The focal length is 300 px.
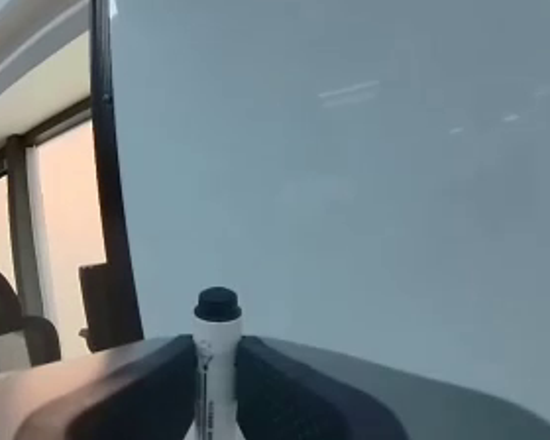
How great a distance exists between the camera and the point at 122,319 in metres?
0.176

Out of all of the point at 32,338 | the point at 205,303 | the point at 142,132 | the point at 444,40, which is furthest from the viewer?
the point at 32,338

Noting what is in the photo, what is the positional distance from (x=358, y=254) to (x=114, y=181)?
0.513 ft

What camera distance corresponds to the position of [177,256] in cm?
16.8

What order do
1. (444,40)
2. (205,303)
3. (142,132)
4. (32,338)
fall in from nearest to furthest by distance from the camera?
(205,303) < (444,40) < (142,132) < (32,338)

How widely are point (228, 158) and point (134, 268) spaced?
0.305 ft

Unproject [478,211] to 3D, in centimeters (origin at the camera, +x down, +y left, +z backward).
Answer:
(-0.3, -10.1, -13.7)

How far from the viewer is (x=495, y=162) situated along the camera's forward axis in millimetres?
135

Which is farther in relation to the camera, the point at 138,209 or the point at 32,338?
the point at 32,338

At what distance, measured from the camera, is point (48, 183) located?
44.77 inches

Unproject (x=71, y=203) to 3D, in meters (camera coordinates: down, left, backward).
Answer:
(-0.064, 0.879, -1.101)

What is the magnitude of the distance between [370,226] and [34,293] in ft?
5.102

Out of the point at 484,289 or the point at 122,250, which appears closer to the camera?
the point at 484,289

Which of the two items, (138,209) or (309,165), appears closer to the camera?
(309,165)

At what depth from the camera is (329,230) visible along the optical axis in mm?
152

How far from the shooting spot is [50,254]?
114.5cm

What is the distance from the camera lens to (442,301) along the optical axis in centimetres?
14.2

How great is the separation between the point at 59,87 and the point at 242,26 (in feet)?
3.612

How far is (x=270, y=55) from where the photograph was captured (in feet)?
0.510

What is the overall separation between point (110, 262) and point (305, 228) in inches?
5.09

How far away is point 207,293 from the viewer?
10.1 centimetres

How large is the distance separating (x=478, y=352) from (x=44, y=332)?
3.033 feet

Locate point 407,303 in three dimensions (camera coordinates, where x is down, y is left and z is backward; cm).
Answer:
(4.2, -6.7, -14.5)
